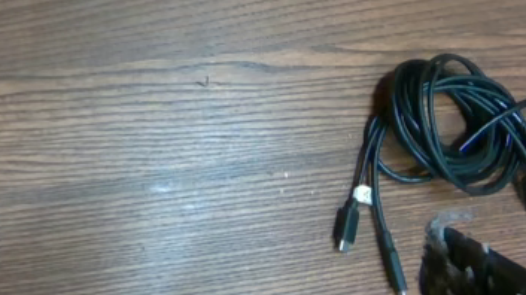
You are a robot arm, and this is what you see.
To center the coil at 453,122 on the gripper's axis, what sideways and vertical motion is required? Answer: Right 18.3 centimeters, down 10.7 centimeters.
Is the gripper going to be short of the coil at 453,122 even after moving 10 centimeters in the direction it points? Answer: Yep.
